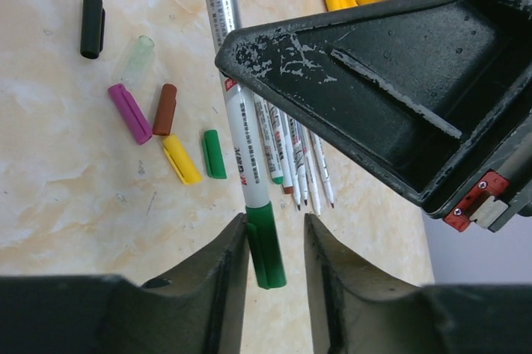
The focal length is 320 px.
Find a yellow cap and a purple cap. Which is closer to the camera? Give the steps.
Yellow cap: at (176, 156), depth ≈ 24.1 cm
Purple cap: at (124, 101), depth ≈ 21.5 cm
Depths: 21.5 < 24.1
Closer to the camera: purple cap
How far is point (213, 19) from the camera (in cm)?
10.7
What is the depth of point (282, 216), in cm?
33.4
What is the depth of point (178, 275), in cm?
7.9
